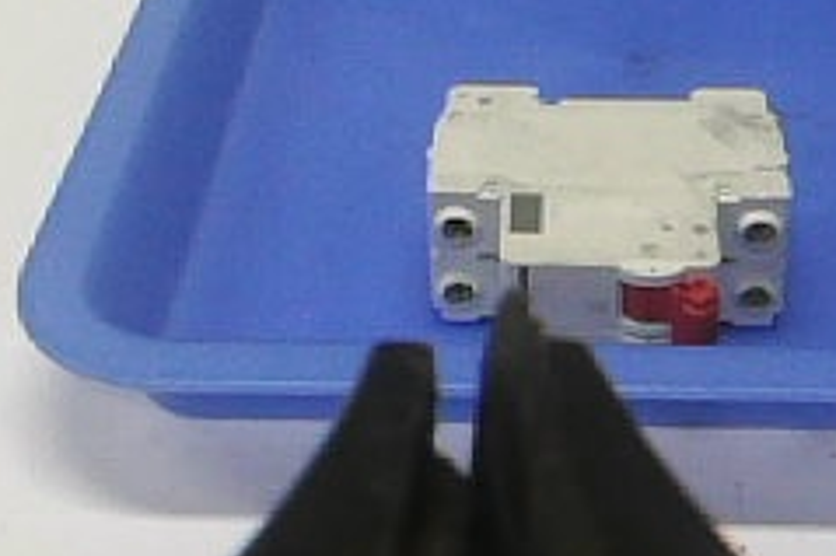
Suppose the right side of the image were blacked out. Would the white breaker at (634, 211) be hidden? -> Yes.
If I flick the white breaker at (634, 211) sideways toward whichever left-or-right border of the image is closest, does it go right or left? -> Right.
